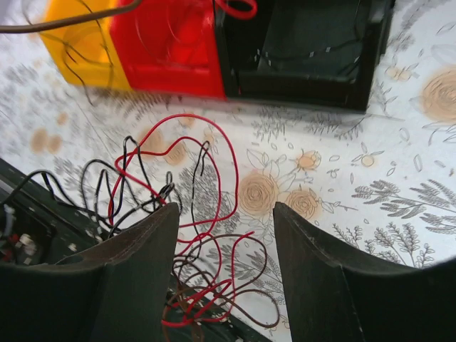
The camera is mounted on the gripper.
### which way to nudge the arm for the yellow bin @ (x=81, y=49), left or right
For the yellow bin @ (x=81, y=49), it's left.

### which way to nudge the arm for the black open-topped plastic bin @ (x=304, y=51), left or right
For the black open-topped plastic bin @ (x=304, y=51), it's right.

### What advance is still needed to bring the fingertips level with the black open-topped plastic bin @ (x=304, y=51)?
I'd say 174 mm.

### Along the gripper's pointing direction, how far is the fingertip plane from the yellow bin @ (x=81, y=49)?
About 275 mm.

